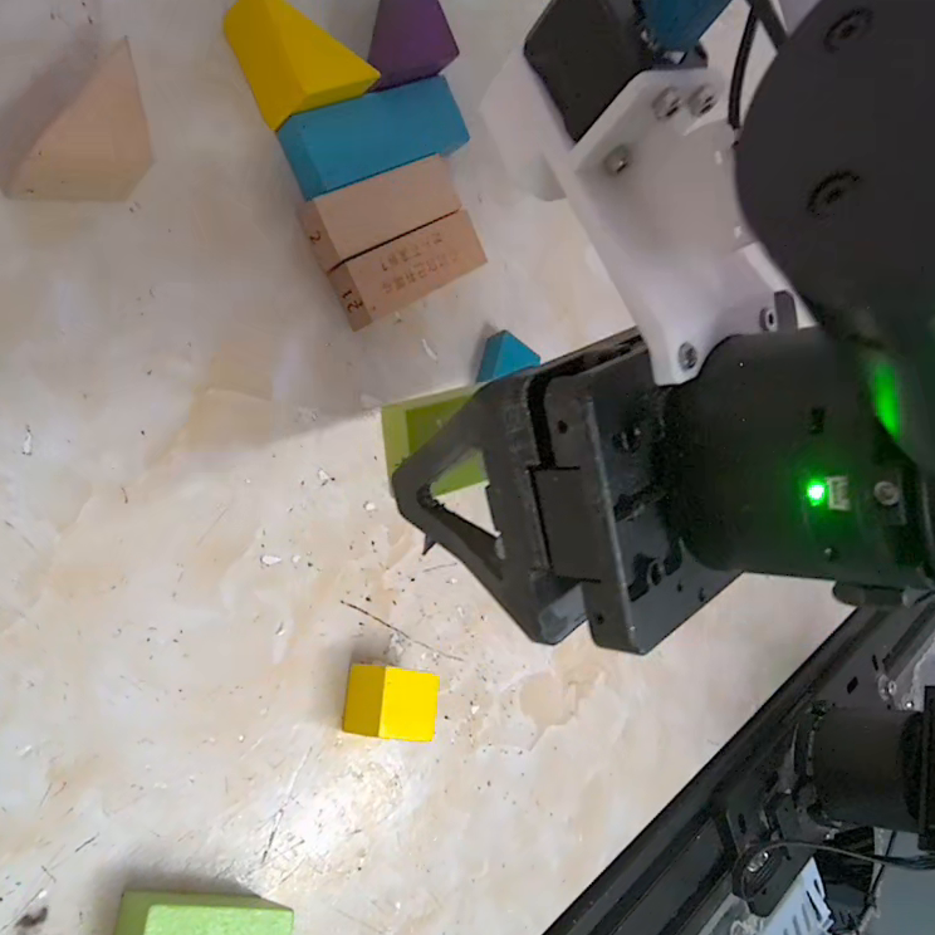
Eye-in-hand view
How long is the yellow wedge near (292, 55) in actual size? Answer in inches. Number only.
Answer:
2.0
Which is farther out, the purple wedge near (412, 28) or the bare wood wedge near (82, 131)?
Answer:
purple wedge
Looking at this photo, what's the depth of the yellow wedge near (292, 55)? Answer in inches. Number only.
Answer:
12.3
